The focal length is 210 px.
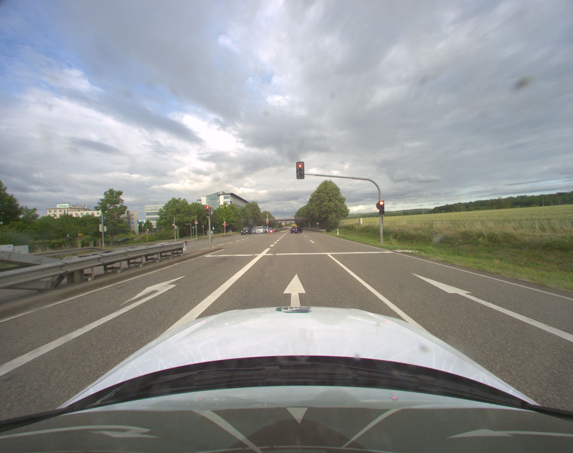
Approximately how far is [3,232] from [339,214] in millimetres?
54320

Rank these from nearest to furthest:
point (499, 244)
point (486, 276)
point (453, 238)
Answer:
point (486, 276) → point (499, 244) → point (453, 238)

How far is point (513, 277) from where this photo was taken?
590cm

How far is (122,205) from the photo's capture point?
175ft

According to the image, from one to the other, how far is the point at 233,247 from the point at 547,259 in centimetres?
1672

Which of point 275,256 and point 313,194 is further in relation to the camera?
point 313,194

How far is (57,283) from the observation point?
5.36 metres

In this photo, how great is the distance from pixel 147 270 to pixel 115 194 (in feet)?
178

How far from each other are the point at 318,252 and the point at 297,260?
3410 mm

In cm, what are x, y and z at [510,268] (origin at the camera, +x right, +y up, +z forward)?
(729, -142, 710)

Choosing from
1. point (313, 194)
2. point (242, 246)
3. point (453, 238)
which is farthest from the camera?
point (313, 194)

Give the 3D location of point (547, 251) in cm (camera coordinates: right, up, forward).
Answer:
(1028, -103, 856)

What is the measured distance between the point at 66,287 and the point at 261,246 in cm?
1235

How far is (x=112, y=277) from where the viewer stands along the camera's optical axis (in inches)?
253

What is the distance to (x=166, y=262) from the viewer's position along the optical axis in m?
9.06

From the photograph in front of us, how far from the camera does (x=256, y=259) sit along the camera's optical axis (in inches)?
394

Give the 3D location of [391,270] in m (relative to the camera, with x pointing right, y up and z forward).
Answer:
(3.35, -1.46, 7.07)

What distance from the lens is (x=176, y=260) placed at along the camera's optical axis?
9.73 metres

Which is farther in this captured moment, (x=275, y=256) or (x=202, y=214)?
(x=202, y=214)

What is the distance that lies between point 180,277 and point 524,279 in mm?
9610

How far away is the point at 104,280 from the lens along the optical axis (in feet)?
20.4

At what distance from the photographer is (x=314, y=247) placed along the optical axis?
49.9 feet
